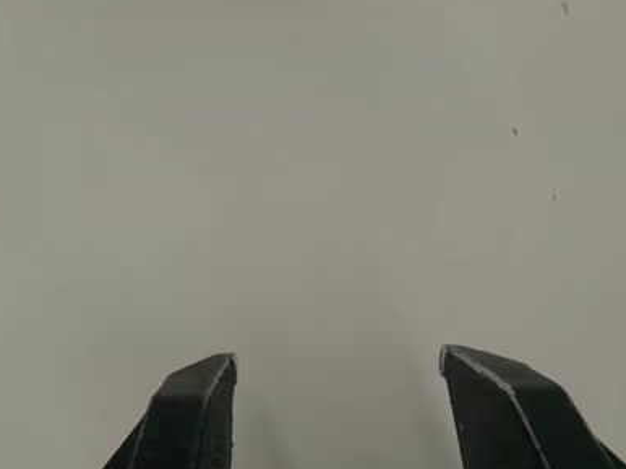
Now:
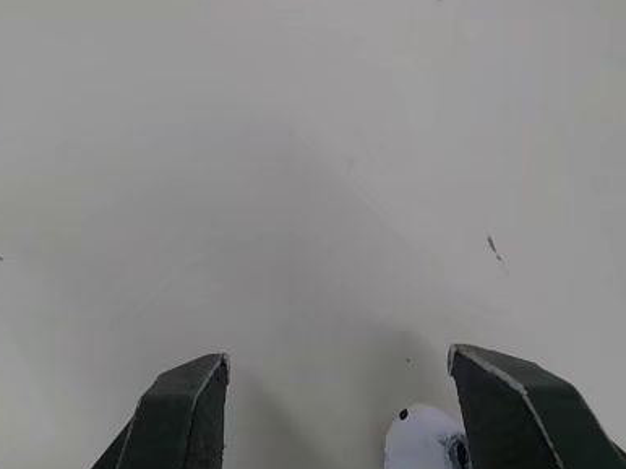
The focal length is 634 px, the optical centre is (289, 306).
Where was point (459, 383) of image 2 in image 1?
on the gripper
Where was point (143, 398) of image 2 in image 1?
on the gripper
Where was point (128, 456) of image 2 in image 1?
on the gripper
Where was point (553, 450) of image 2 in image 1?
on the gripper
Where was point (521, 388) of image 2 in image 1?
on the gripper
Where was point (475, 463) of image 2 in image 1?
on the gripper
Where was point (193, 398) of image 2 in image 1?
on the gripper
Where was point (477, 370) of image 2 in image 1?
on the gripper
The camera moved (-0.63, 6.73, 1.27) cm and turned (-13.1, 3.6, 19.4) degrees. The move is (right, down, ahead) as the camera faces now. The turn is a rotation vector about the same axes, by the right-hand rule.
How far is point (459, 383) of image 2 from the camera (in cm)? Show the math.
Match in image 1: it moves with the camera, so can't triangulate
Depth by eye ≈ 10.5 cm
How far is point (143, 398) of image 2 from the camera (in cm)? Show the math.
Match in image 1: it moves with the camera, so can't triangulate
Depth by eye ≈ 7.8 cm
